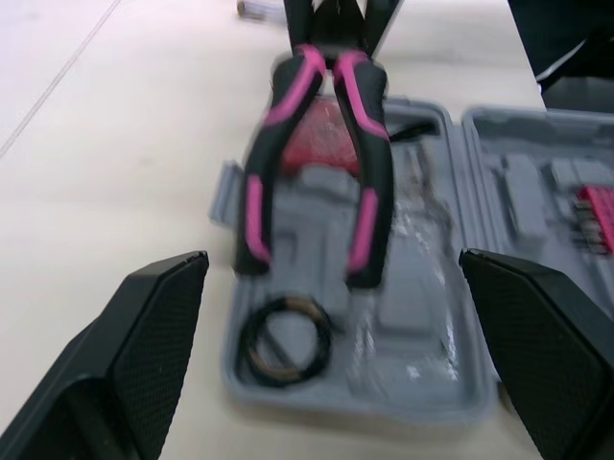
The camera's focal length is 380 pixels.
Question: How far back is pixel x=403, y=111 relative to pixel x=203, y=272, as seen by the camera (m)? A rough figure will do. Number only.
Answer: 0.16

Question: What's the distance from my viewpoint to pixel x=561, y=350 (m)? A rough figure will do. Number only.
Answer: 0.06

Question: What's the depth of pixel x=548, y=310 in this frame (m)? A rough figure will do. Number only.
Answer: 0.07

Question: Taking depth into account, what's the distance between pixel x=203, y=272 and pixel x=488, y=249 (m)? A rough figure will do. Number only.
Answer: 0.16

